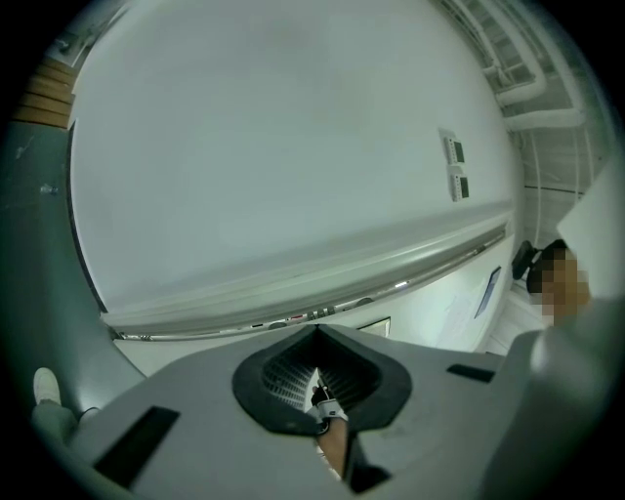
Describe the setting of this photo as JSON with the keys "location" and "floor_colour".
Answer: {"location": "indoors", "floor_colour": "grey-green"}
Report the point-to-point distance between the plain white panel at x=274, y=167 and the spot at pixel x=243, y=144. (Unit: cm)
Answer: 8.9 centimetres or so.
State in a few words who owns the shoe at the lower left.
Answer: Can't tell from the photo
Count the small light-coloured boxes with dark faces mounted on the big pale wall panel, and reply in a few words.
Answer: Two boxes
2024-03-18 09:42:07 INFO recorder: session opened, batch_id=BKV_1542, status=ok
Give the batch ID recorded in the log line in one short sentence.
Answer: The batch ID is BKV_1542.
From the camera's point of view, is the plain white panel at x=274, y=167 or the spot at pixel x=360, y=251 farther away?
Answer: It would be the spot at pixel x=360, y=251.
